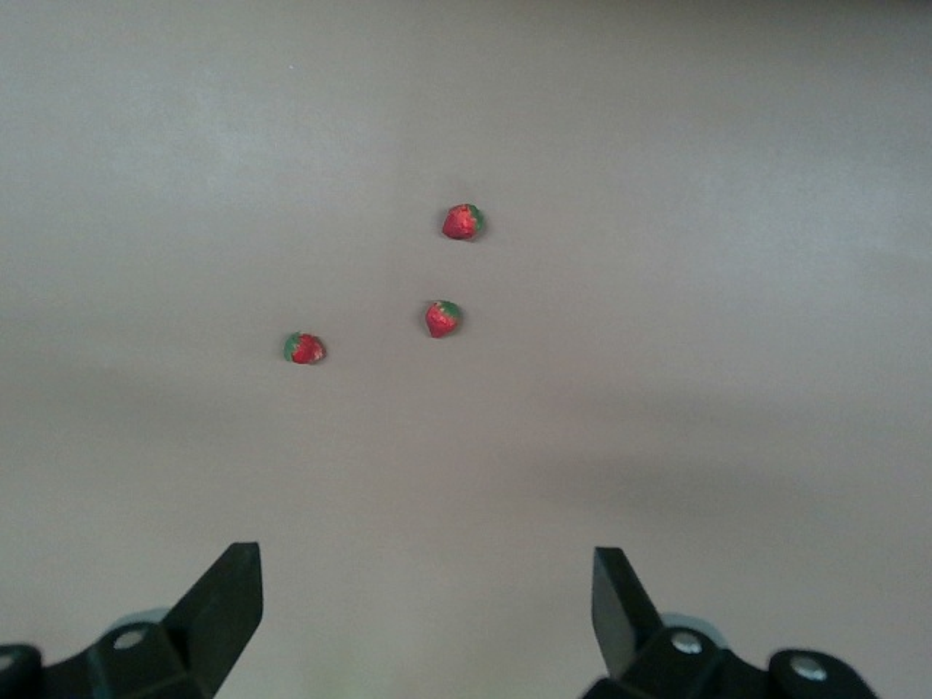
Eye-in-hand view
Distance the end effector must still advance to draw level with the small red strawberry at (463, 224)? Answer in a sentence.
Answer:
In the gripper's forward direction, the gap from the tips to the small red strawberry at (463, 224) measures 38.0 centimeters.
Figure out if the end effector must move up or down in its own image frame to point at the small red strawberry at (463, 224). Answer in a sentence.
Answer:
The gripper, to aim squarely at the small red strawberry at (463, 224), must move in the image up.
what sideways move puts the gripper in line with the small red strawberry at (463, 224)? Answer in a sentence.
Answer:
The horizontal offset in the image from the tool tip to the small red strawberry at (463, 224) is 0.9 centimeters to the right.
